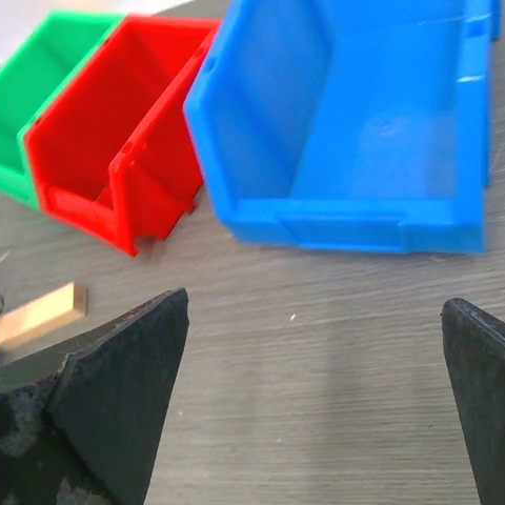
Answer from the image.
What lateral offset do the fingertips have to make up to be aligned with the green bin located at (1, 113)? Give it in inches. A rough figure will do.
12 in left

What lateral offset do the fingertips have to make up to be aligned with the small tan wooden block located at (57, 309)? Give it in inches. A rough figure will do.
8 in left

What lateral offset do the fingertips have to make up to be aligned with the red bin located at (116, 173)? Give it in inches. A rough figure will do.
5 in left

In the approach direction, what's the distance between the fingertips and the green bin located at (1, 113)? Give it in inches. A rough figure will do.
About 11 in

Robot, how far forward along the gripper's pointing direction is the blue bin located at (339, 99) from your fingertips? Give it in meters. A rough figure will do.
About 0.24 m

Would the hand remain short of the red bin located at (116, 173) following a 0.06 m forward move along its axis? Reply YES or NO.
YES

